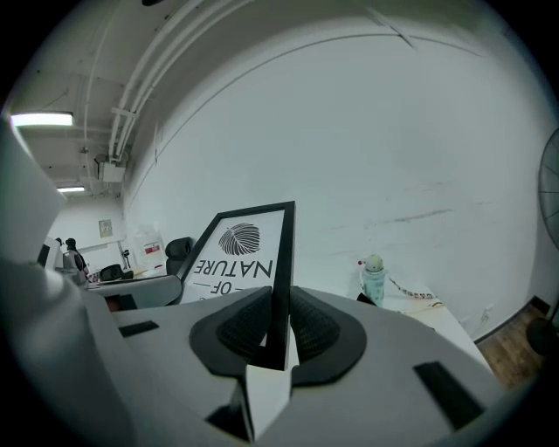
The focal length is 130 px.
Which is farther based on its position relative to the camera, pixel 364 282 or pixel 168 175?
pixel 168 175

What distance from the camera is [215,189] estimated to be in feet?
2.592

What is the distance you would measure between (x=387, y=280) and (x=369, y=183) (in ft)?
1.383

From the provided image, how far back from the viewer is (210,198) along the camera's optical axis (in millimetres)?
816

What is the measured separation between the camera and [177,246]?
90.1cm

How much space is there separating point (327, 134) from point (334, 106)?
160mm

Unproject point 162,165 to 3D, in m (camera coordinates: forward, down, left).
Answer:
(1.108, -0.630, 1.298)

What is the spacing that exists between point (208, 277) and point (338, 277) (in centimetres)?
57.4

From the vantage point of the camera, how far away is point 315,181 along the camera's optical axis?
552 millimetres

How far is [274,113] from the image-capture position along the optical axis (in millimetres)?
580

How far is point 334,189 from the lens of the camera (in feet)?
1.722

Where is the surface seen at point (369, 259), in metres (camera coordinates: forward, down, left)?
(0.394, 0.129, -0.309)

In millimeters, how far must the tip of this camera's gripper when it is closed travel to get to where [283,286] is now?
16

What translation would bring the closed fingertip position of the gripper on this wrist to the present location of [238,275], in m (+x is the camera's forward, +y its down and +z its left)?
(0.026, 0.004, 0.038)

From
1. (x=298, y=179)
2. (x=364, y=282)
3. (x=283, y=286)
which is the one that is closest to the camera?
(x=283, y=286)

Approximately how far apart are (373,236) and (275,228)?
0.512 meters

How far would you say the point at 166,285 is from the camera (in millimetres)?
125

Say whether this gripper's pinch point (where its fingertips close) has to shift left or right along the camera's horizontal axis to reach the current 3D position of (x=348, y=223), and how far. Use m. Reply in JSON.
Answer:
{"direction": "right", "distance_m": 0.295}

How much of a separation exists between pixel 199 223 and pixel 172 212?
0.477m

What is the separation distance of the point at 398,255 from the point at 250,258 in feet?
2.032

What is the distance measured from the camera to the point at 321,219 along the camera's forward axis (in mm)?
561

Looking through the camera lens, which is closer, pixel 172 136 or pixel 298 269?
pixel 298 269

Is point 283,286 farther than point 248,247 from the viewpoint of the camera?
No

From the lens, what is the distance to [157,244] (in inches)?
49.97

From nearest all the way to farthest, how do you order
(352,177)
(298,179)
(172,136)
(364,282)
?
1. (364,282)
2. (352,177)
3. (298,179)
4. (172,136)

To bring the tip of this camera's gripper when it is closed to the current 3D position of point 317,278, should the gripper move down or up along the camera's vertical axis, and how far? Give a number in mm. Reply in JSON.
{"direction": "down", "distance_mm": 218}

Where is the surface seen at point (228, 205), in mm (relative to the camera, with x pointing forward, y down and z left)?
(759, -100, 311)
